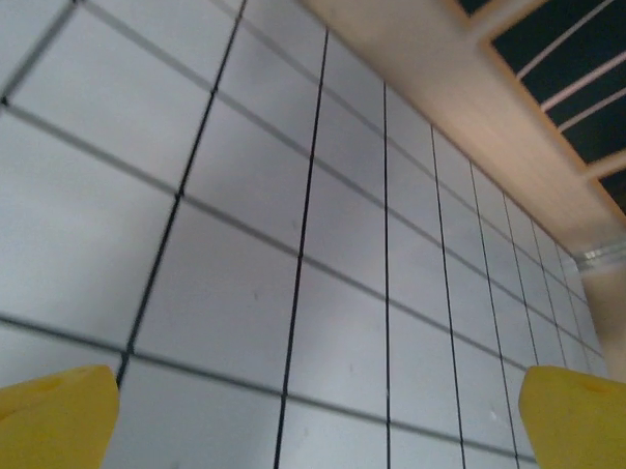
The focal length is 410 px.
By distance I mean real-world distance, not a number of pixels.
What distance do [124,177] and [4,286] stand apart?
8.5 cm

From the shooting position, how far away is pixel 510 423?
42.5 cm

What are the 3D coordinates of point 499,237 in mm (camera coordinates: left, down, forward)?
(-269, 4, 593)

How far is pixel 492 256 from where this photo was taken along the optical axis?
552 millimetres

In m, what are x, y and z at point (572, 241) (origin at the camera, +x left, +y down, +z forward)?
(-0.530, 0.015, 0.832)

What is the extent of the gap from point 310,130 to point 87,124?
0.194m

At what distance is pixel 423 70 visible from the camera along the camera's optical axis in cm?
53.3

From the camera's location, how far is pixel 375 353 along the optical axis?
324mm

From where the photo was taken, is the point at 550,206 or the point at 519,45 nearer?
the point at 519,45

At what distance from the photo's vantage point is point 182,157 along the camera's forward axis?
268mm

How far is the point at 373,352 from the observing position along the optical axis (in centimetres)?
32.3

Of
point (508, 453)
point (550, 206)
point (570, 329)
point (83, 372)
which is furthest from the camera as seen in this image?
point (550, 206)

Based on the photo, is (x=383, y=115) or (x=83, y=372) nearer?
(x=83, y=372)

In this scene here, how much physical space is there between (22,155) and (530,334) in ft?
1.897

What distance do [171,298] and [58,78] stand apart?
0.462 ft

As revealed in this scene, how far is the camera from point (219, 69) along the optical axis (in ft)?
1.060

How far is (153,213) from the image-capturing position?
239mm

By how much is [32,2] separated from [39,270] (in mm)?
163

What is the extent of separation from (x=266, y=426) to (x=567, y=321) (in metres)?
0.617

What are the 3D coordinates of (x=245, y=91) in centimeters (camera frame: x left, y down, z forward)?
(5.5, -11.6, 33.3)

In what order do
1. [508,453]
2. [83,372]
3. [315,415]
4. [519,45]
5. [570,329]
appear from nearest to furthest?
[83,372]
[315,415]
[508,453]
[519,45]
[570,329]

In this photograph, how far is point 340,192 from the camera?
37.2cm
